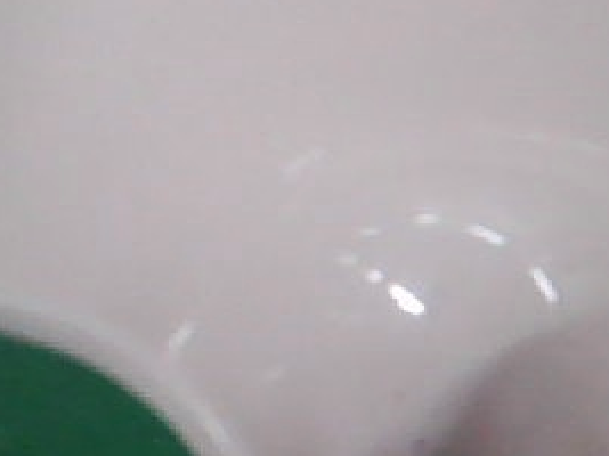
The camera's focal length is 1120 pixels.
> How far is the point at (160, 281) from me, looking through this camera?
I'd say 131 mm.
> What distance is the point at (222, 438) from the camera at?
That's 147 mm.
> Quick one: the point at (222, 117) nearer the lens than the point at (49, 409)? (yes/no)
Yes
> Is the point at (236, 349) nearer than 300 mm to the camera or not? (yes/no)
Yes
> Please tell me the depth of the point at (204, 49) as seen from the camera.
It's roughly 129 mm from the lens.
